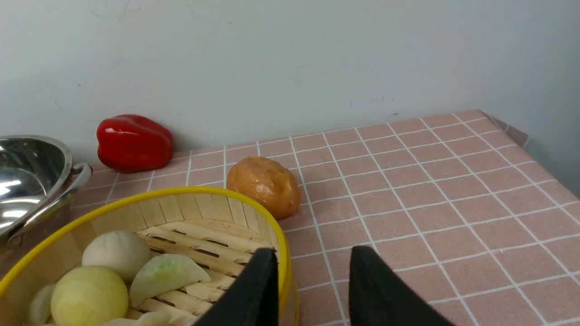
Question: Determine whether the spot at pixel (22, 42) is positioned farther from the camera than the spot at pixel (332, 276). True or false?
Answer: True

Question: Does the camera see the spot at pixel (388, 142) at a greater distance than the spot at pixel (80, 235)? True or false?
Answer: True

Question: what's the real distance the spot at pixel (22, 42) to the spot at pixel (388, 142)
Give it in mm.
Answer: 480 mm

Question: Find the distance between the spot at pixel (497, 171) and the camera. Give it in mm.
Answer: 466 mm

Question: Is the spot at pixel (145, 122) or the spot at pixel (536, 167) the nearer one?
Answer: The spot at pixel (536, 167)

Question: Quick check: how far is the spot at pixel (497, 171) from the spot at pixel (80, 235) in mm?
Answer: 430 mm

